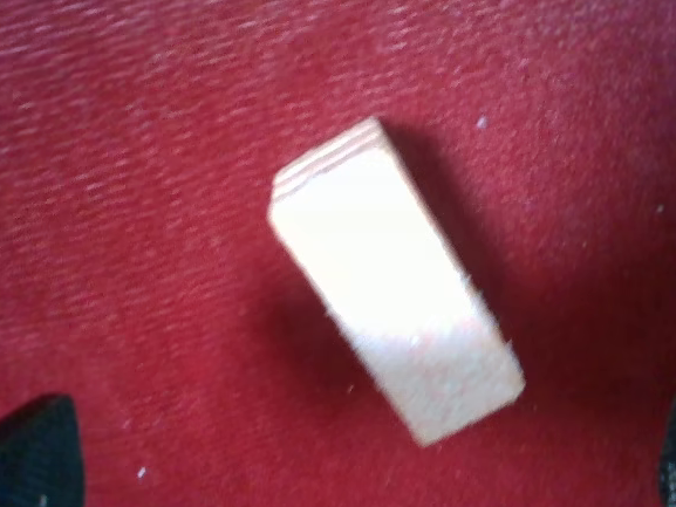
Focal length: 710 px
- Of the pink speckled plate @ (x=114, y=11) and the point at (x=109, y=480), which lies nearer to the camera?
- not visible
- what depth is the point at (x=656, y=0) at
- 0.160m
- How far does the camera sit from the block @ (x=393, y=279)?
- 0.143m
